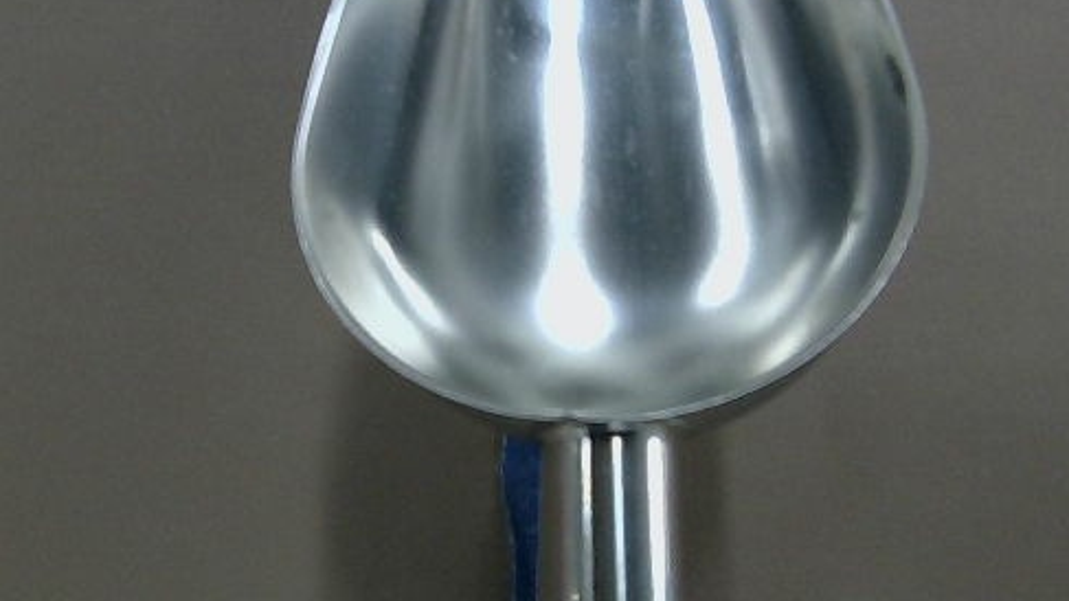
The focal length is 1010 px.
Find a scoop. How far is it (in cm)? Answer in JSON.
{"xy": [609, 165], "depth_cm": 18.4}
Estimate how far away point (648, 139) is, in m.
0.185
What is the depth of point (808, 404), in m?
0.248
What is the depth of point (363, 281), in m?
0.177
